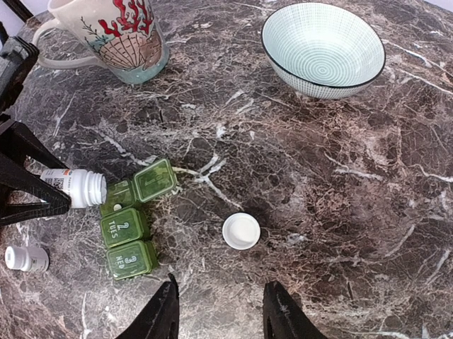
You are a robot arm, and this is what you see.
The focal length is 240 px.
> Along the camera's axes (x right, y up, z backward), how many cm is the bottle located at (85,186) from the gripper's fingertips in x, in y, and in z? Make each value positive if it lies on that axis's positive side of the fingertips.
[-10.6, 3.9, -7.7]
